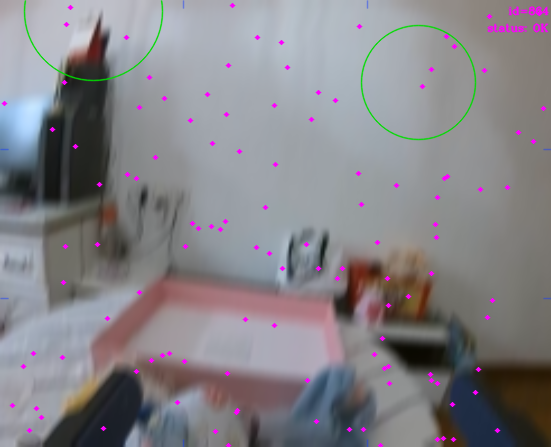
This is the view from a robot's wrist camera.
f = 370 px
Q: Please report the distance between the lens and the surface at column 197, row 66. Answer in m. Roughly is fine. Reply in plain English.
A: 1.7m.
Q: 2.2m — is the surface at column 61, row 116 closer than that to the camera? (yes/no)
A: Yes
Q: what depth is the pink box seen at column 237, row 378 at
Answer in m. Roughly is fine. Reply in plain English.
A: Close to 0.3m.
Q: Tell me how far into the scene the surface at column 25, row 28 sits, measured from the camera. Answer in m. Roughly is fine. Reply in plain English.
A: About 1.8m.
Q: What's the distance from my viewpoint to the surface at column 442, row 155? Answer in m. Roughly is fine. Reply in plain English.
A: It's about 1.7m away.
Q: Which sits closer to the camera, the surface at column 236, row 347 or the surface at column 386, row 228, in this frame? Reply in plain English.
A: The surface at column 236, row 347 is nearer the lens.
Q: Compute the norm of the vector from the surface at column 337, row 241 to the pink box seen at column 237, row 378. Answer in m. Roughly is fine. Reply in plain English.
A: 1.5m
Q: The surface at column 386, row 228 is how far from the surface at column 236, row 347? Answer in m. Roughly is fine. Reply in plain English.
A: About 1.5m, straight-line.
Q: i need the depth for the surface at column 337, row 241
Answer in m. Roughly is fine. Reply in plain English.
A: The camera is 1.8m from the surface at column 337, row 241.
